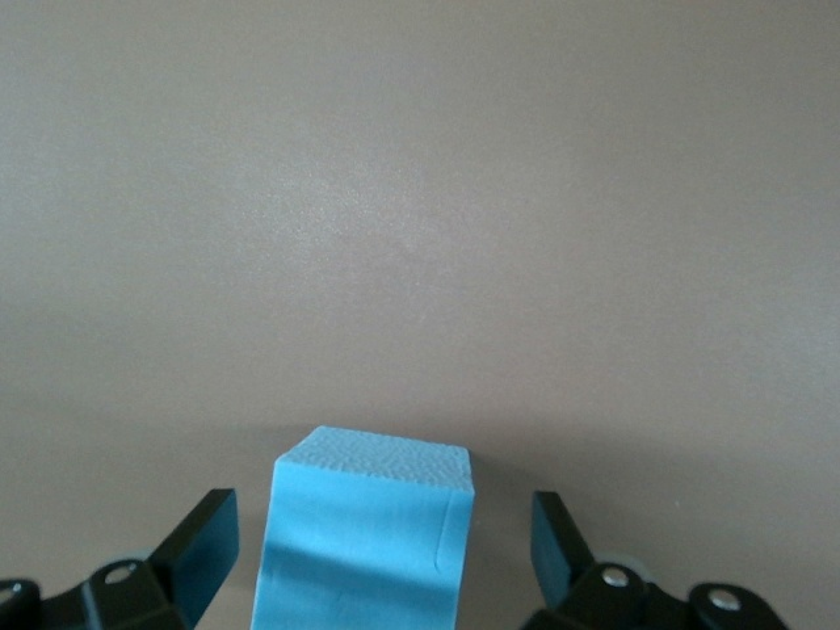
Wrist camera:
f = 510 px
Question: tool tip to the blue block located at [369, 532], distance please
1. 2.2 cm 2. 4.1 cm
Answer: 1.

